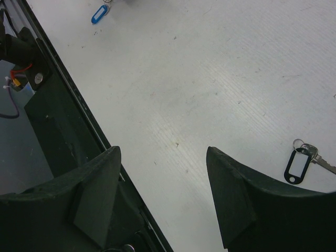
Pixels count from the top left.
Okay, point (168, 53) versus the black-framed tag at (297, 164): which one's closer to the camera?
black-framed tag at (297, 164)
Distance of the black-framed tag at (297, 164) relative to point (56, 173), in millimeters? Number only.
446
Please verify whether the lens is less than 200 mm from point (158, 227). (yes/no)
no
What is the depth value of point (312, 43), in millimeters? Number only.
278
how far away is point (332, 101) from the camera in this shot
Give it in millimeters. Number only.
260
how far away is point (158, 227) from point (67, 107)
Give it in millimeters. Number only.
318
Taking depth into account, what's the distance between point (168, 53) and point (84, 12), in millimeters? Number only.
262
